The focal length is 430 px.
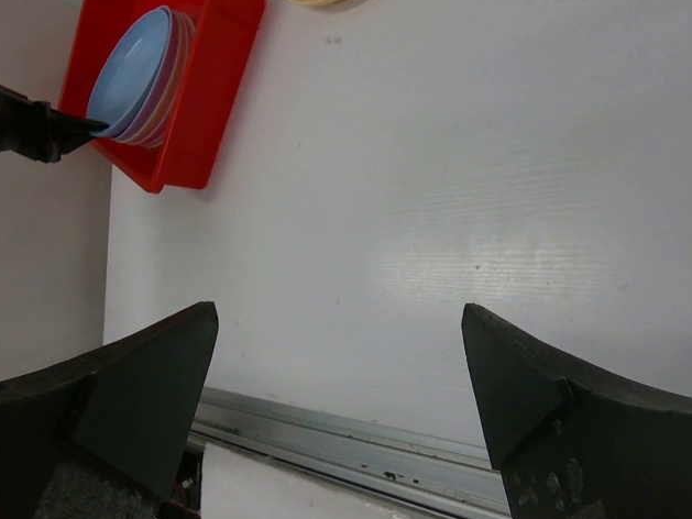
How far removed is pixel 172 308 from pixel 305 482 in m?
0.32

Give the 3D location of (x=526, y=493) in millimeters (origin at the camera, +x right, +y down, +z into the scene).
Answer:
(39, 51, 92)

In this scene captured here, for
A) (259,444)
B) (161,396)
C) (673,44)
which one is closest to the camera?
(161,396)

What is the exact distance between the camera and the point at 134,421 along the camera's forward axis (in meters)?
0.10

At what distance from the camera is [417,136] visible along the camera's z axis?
1.226ft

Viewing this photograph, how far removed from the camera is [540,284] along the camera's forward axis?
300mm

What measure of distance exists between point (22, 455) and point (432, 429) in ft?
1.07

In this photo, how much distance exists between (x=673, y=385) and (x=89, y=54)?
37.00 inches

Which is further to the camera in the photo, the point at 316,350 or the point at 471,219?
the point at 316,350

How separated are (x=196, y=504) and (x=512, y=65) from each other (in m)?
0.59

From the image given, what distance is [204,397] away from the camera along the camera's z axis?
1.845 feet

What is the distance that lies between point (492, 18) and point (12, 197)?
793 millimetres

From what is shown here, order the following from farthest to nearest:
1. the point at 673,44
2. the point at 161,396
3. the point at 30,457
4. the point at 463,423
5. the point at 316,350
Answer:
1. the point at 316,350
2. the point at 463,423
3. the point at 673,44
4. the point at 161,396
5. the point at 30,457

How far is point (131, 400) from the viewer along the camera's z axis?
0.09m

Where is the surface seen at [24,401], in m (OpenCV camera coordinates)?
(-0.049, 0.022, 0.066)

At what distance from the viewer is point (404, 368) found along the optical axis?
0.37m

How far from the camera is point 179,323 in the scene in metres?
0.12

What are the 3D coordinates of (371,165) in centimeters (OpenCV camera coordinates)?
(2.4, -8.8, 40.5)

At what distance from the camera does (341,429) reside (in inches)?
16.27

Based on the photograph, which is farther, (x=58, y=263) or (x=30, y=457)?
(x=58, y=263)

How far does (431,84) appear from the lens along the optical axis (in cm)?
36.8

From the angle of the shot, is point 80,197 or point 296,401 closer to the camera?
point 296,401

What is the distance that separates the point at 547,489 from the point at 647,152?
0.851 ft
